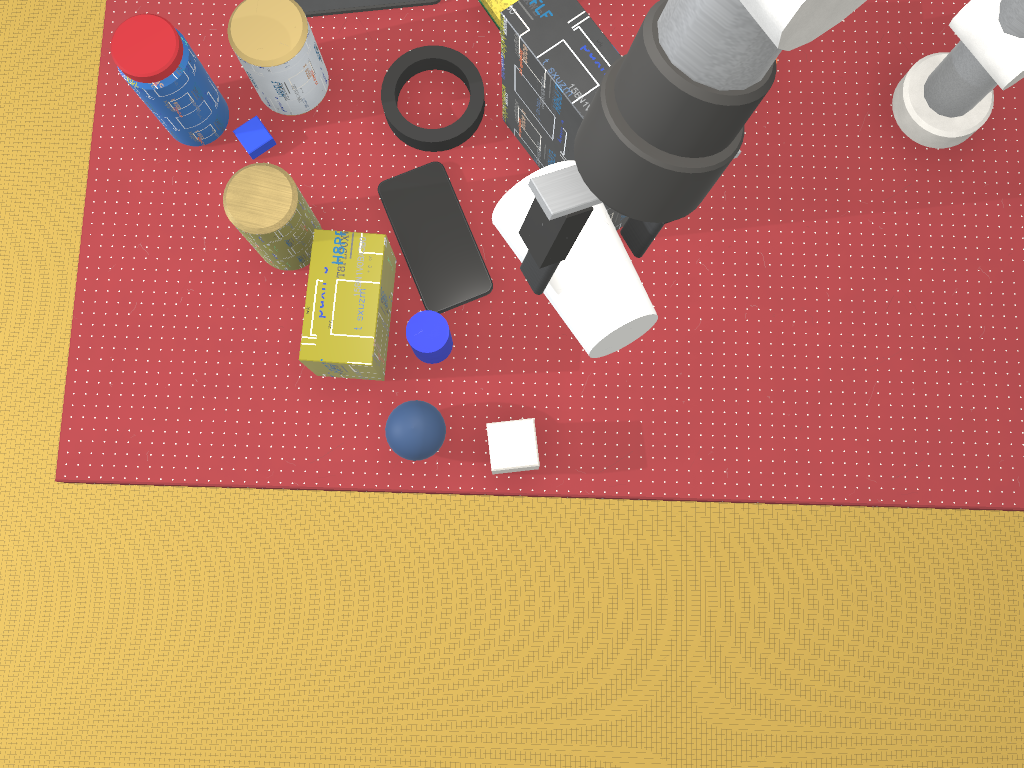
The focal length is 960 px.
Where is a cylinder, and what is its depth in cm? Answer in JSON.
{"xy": [429, 336], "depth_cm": 88.9}
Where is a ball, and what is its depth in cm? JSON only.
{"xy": [415, 430], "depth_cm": 87.4}
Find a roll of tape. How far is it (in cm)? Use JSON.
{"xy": [433, 62], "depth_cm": 97.7}
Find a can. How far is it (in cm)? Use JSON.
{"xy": [279, 54], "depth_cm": 87.6}
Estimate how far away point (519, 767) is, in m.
1.564
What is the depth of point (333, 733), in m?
1.573
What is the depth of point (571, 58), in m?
0.776
